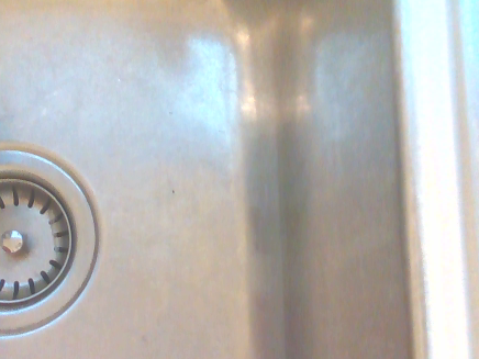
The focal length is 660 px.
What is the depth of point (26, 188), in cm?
41.2
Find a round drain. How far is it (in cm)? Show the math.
Location: (8, 233)
Endpoints: (9, 180), (9, 304)
Size in the image = 304 − 180 = 124 px
Physical size ≈ 7.7 cm
Distance from the camera = focal length × physical size ÷ size in the image = 660 × 7.7 ÷ 124 = 41.0 cm
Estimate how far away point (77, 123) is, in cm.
41.0
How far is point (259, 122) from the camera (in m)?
0.408
